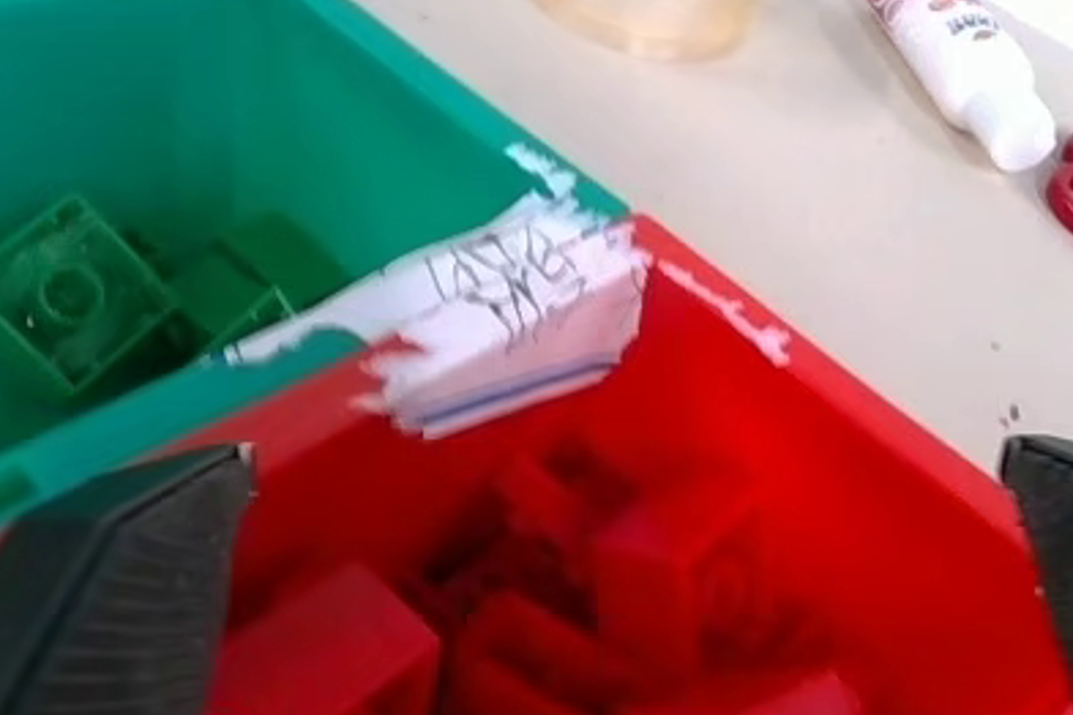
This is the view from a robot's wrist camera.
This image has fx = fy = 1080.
(1) Estimate the green block at (x=66, y=301)'s real width, not how big it looks in the image. I need it in cm.
Solution: Approximately 3.6 centimeters.
(2) Estimate the distance from the camera to the green block at (x=66, y=301). I need it in cm.
Solution: Approximately 22.6 centimeters.
